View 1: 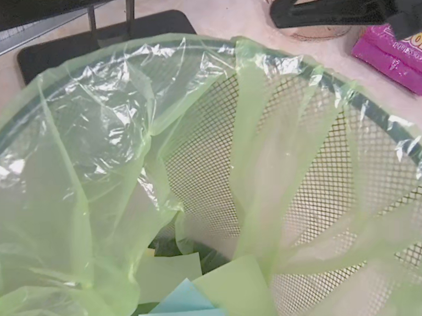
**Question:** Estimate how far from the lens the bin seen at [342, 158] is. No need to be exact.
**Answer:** About 213 millimeters

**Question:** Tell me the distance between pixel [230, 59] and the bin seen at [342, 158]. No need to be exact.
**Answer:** About 80 millimeters

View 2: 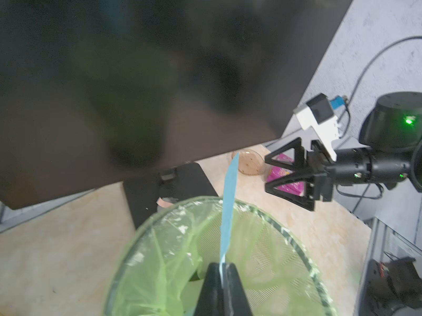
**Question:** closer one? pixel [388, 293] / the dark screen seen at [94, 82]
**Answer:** The dark screen seen at [94, 82]

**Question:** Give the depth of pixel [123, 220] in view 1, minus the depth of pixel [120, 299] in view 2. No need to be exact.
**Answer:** 69 millimeters

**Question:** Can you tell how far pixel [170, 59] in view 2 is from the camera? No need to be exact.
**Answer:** About 242 millimeters

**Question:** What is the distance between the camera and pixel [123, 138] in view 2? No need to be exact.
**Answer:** About 285 millimeters

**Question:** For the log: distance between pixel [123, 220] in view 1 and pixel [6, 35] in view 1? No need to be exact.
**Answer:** About 383 millimeters

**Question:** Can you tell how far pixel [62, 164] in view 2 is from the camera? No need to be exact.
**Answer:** About 264 millimeters

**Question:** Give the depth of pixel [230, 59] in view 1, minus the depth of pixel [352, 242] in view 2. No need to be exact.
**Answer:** -380 millimeters

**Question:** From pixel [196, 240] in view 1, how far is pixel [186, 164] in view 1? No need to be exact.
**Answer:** About 129 millimeters

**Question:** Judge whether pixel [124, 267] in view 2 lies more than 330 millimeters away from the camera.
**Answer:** Nope

